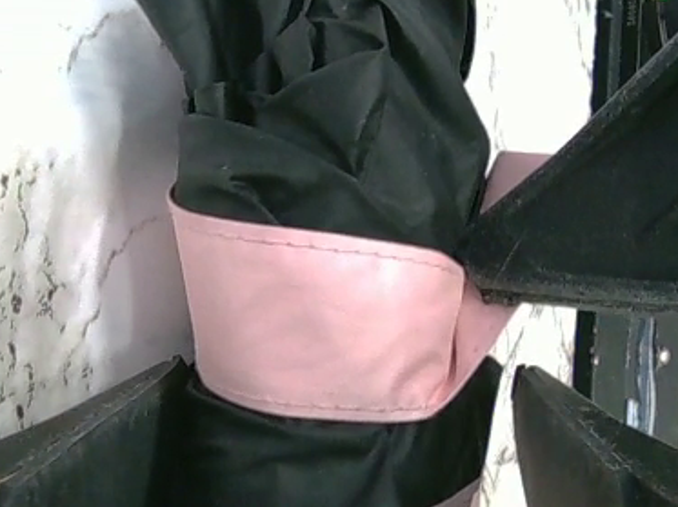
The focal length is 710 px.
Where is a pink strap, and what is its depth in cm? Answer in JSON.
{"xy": [317, 331], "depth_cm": 11.8}
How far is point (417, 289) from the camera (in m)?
0.12
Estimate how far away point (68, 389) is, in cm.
13.4
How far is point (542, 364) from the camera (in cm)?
28.7
